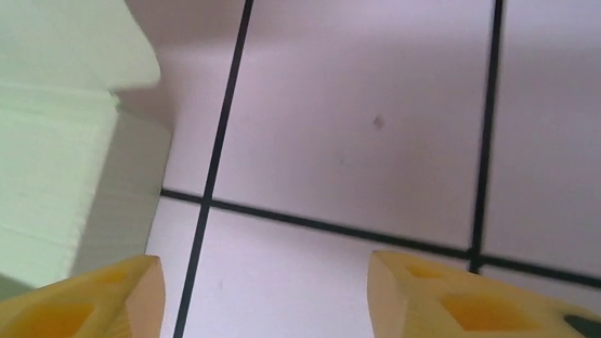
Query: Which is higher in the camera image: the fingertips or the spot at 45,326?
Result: the fingertips
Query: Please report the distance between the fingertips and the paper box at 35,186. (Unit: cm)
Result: 15.3
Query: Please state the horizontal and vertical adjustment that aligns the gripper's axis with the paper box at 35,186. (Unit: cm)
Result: left 10.7 and down 4.7
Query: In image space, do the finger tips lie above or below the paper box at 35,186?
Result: below
